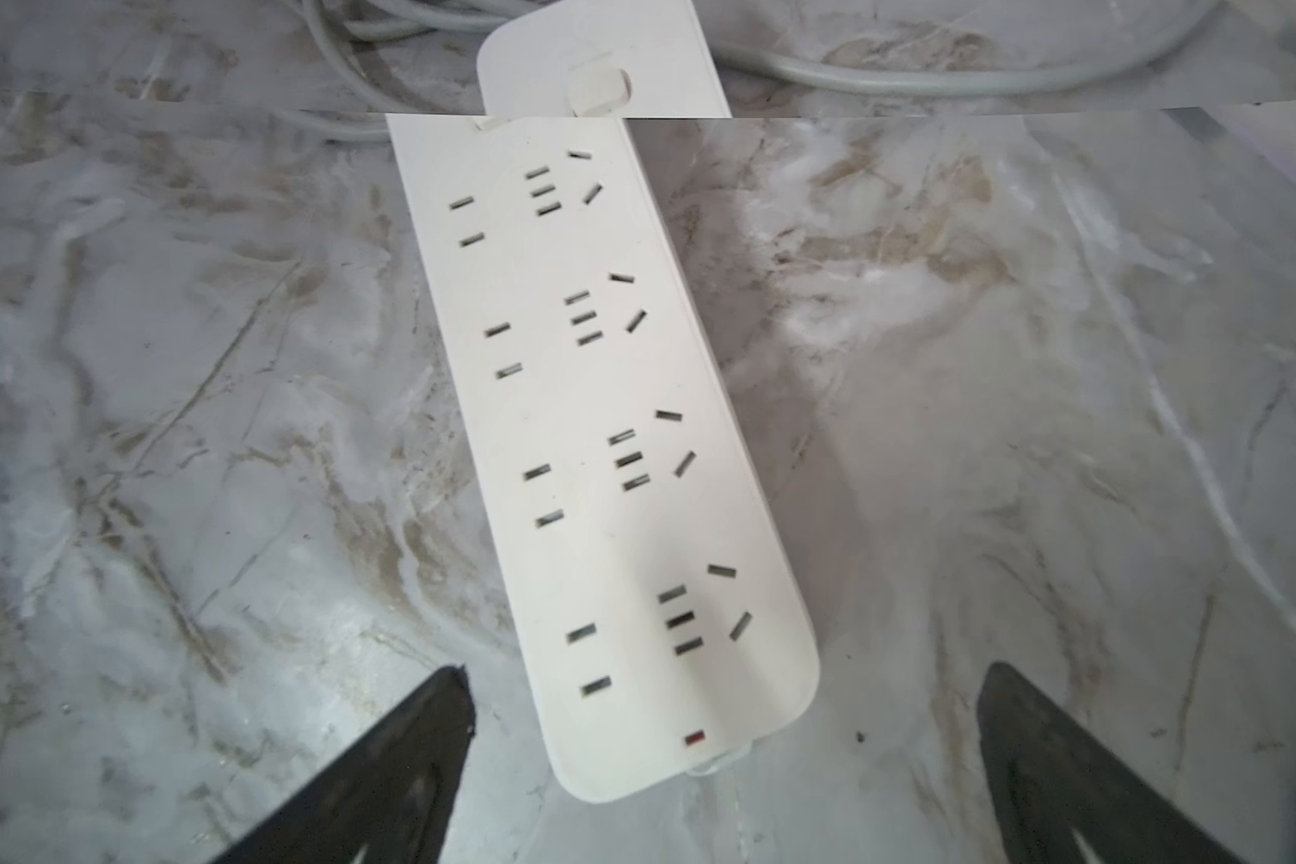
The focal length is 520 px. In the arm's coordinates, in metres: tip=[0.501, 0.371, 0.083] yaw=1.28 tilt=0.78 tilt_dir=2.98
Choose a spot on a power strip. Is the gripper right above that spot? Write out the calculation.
Power strip: at (656, 602)
Spot straight below the gripper: (741, 671)
Gap right in the picture ~ -0.021 m
Gap up in the picture ~ 0.014 m
Picture right, in the arm's axes = (cos(yaw), sin(yaw)) = (cos(1.28), sin(1.28)) = (0.287, 0.958)
Picture up, in the arm's axes = (-sin(yaw), cos(yaw)) = (-0.958, 0.287)
Move = gap right * picture right + gap up * picture up = -0.021 * (0.287, 0.958) + 0.014 * (-0.958, 0.287) = (-0.019, -0.016) m
New position = tip + move = (0.501, 0.371) + (-0.019, -0.016) = (0.482, 0.355) m
Length of the move = sqrt((-0.019)**2 + (-0.016)**2) = 0.025 m
Lined up (within 0.02 m)? 0.025 >= 0.02, so no
